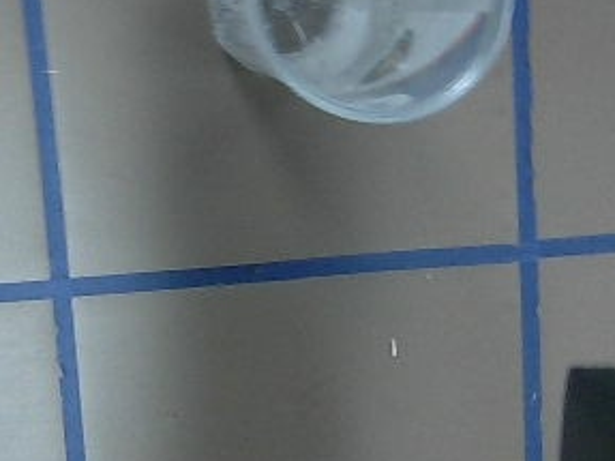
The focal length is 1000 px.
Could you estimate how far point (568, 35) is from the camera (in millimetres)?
510

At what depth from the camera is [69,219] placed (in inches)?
19.28

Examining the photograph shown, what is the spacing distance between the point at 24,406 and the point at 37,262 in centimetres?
7.5

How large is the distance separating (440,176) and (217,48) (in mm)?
130

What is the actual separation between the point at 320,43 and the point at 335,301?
0.131 meters

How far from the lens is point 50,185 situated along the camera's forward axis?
19.08 inches

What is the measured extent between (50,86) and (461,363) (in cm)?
25.3

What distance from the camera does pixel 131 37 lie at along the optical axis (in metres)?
0.476

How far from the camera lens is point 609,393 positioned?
13.8 cm

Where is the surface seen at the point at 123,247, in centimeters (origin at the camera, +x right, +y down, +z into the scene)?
(-9.2, 0.9, 49.7)

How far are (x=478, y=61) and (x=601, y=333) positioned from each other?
0.904ft

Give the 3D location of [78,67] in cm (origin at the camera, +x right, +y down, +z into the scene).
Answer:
(-11.1, -7.9, 47.4)

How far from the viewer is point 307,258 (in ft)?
1.683

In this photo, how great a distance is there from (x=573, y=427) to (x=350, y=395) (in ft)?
1.277

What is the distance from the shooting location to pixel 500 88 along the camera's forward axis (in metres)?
0.511

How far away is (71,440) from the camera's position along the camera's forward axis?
51.4 cm

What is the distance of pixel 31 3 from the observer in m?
0.465

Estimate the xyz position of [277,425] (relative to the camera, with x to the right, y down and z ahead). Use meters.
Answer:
(-0.016, 0.100, 0.530)

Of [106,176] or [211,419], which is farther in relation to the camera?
[211,419]

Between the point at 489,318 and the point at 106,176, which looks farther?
the point at 489,318

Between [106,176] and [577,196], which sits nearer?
[106,176]
